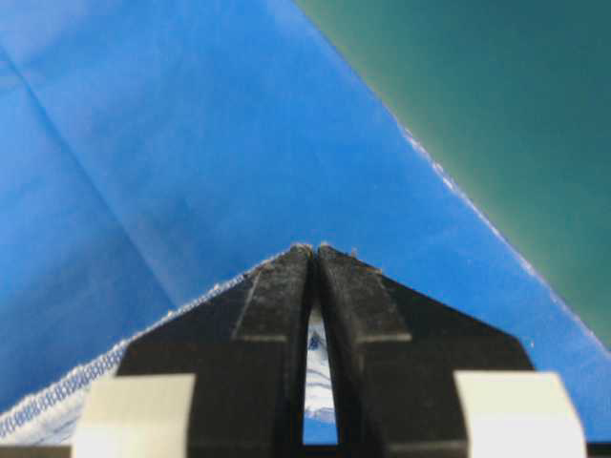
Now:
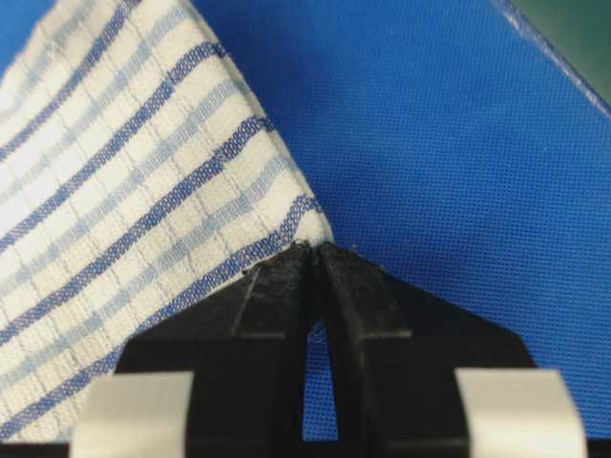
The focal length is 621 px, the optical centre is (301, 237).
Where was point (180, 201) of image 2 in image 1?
hidden
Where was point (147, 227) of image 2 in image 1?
hidden
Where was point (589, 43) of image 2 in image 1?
[496, 203]
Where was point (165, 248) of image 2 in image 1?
hidden
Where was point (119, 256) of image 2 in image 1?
hidden
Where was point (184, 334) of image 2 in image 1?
on the gripper
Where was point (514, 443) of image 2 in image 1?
on the gripper
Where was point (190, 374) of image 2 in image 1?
on the gripper
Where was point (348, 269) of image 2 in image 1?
on the gripper
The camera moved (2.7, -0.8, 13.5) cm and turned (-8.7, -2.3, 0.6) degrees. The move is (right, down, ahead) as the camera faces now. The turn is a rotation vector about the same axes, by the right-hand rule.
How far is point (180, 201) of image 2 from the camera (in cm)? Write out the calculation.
Same point in image 1: hidden, so can't triangulate
Depth ~ 20.0 cm
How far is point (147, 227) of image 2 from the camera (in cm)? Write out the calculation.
Same point in image 1: hidden, so can't triangulate
Depth ~ 20.4 cm
